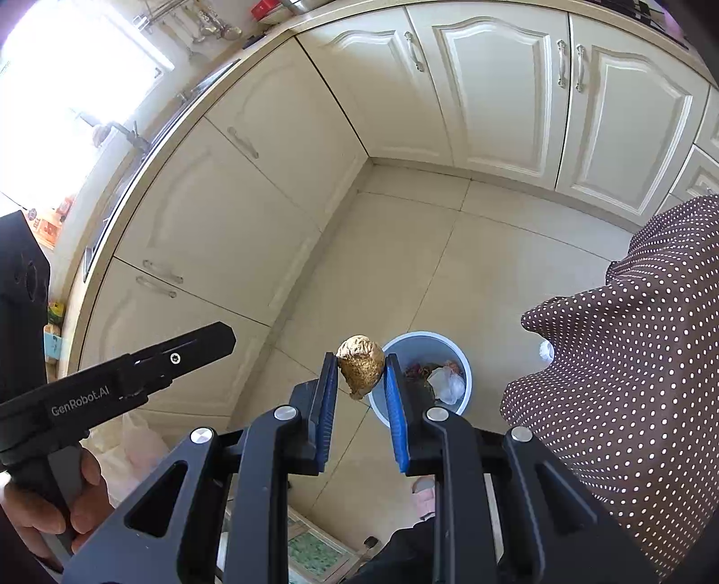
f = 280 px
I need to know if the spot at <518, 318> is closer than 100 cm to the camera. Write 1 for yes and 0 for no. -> 1
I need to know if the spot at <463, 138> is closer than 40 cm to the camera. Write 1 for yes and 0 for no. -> 0
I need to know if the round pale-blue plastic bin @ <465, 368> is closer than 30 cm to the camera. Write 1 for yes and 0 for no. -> 0
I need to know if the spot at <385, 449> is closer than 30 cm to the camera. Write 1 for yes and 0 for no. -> 0
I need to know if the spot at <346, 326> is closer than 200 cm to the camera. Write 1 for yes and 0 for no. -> 1
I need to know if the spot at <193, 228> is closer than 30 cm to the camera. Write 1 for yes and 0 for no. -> 0
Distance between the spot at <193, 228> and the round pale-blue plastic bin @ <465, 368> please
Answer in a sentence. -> The spot at <193, 228> and the round pale-blue plastic bin @ <465, 368> sit about 76 cm from each other.
